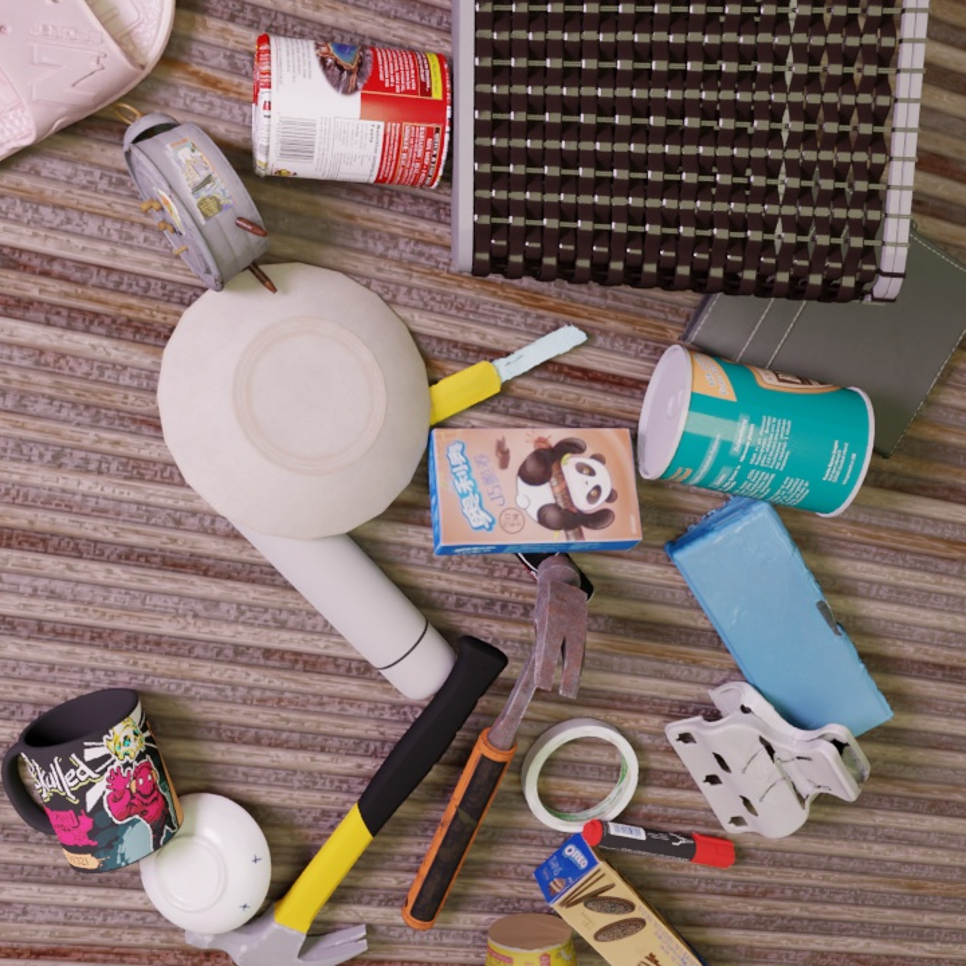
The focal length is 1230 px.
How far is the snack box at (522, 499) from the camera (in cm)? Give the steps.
Edges: (429, 492), (636, 486)
True size across the line of sight ≈ 15.1 cm
Size in pixels = √((636 − 429)² + (492 − 486)²) = 207 px
Depth = focal length × true size / size in pixels = 1230 × 15.1 / 207 = 89.7 cm
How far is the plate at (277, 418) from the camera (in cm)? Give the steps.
Edges: (293, 262), (293, 538)
True size across the line of sight ≈ 18.6 cm
Size in pixels = 538 − 262 = 276 px
Depth = focal length × true size / size in pixels = 1230 × 18.6 / 276 = 82.9 cm
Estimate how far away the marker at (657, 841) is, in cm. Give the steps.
Edges: (581, 831), (735, 855)
True size across the line of sight ≈ 12.8 cm
Size in pixels = √((735 − 581)² + (855 − 831)²) = 156 px
Depth = focal length × true size / size in pixels = 1230 × 12.8 / 156 = 100.9 cm
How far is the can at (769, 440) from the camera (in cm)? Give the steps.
Edges: (641, 406), (871, 455)
True size across the line of sight ≈ 17.4 cm
Size in pixels = √((871 − 641)² + (455 − 406)²) = 235 px
Depth = focal length × true size / size in pixels = 1230 × 17.4 / 235 = 91.1 cm
